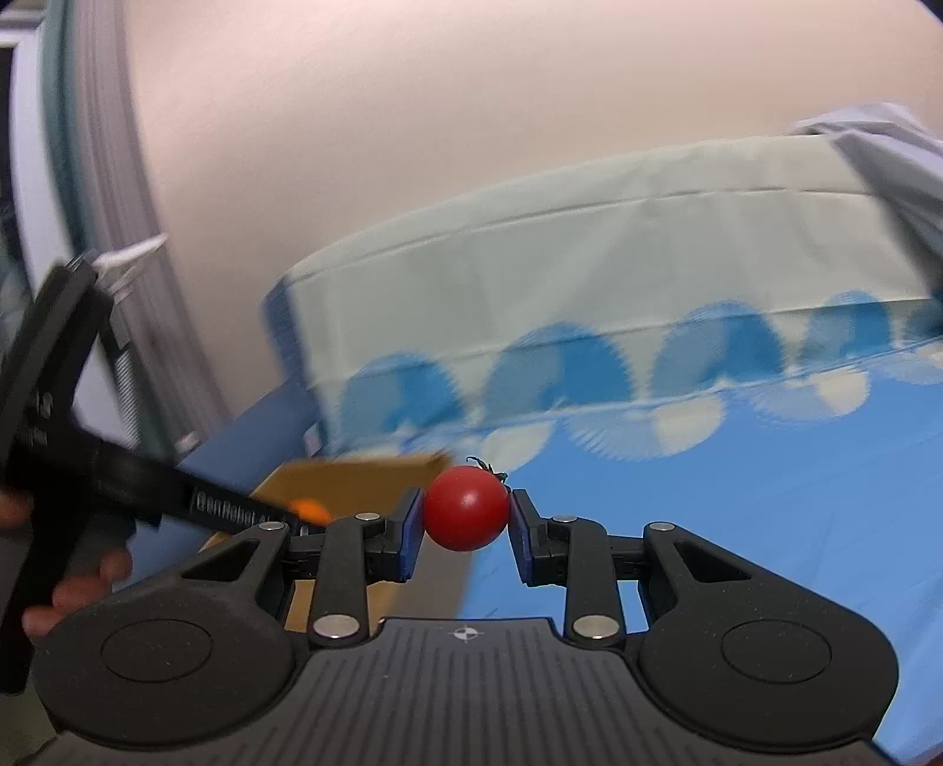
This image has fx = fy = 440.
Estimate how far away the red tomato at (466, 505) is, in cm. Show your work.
True size ~ 2.8 cm
Endpoints: (466, 464), (466, 551)
Size in the image = 551 - 464 = 87 px
Distance = focal length * true size / size in the image = 440 * 2.8 / 87 = 14.2 cm
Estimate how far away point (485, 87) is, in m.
0.73
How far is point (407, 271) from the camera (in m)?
0.78
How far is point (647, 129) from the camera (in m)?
0.69
